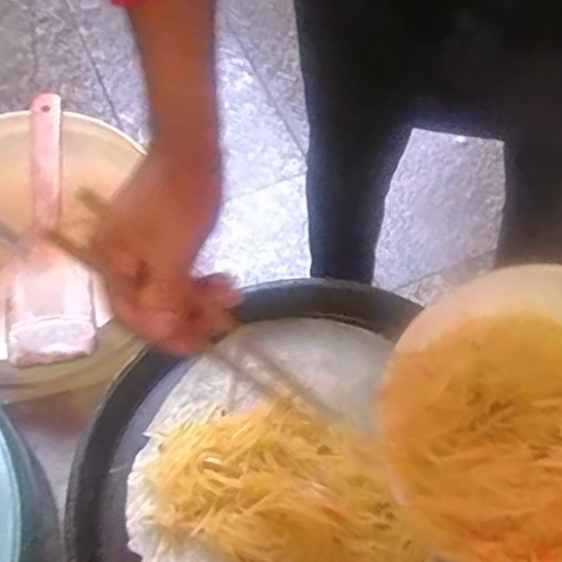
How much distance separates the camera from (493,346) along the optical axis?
1.441 feet

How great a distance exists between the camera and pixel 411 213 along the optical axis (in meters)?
1.204

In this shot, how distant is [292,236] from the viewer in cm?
118.9

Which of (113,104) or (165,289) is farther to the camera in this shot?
(113,104)

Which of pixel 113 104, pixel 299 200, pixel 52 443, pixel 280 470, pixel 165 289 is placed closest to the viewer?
pixel 165 289

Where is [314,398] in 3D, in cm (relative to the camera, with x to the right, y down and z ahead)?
(2.9, 9.8, 52.5)

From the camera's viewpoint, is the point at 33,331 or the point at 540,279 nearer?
the point at 540,279

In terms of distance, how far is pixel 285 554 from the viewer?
1.505ft

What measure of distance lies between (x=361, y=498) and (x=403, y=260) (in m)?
0.737

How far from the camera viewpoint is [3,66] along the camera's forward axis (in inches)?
56.23

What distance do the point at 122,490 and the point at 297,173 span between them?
0.857 m

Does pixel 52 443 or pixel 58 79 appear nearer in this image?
pixel 52 443

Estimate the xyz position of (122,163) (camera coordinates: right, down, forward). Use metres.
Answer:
(-0.163, -0.120, 0.705)

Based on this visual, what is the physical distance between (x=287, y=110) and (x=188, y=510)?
100.7cm

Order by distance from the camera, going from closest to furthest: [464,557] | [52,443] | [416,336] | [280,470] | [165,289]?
[165,289] → [464,557] → [416,336] → [280,470] → [52,443]

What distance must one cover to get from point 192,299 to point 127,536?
0.777 feet

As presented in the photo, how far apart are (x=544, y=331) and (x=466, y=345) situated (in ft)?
0.180

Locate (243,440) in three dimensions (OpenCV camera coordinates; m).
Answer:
(-0.028, 0.126, 0.495)

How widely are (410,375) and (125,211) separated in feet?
0.708

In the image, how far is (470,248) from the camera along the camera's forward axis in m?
1.146

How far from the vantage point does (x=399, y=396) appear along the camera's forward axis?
42.8 centimetres

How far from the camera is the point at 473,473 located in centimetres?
40.4

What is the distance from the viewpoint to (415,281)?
1136 mm
